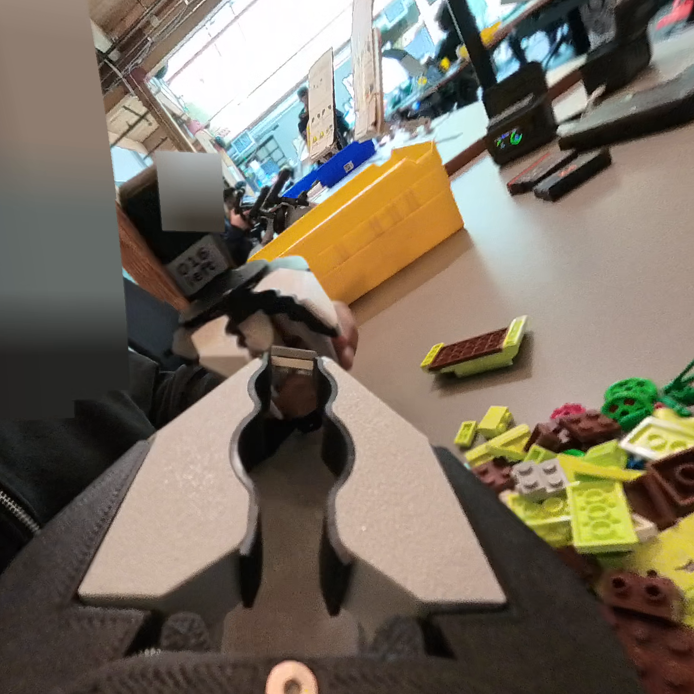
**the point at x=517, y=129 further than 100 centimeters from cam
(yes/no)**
No.

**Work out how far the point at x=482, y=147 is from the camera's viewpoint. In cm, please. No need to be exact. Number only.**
79

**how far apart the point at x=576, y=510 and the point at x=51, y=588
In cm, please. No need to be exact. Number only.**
16

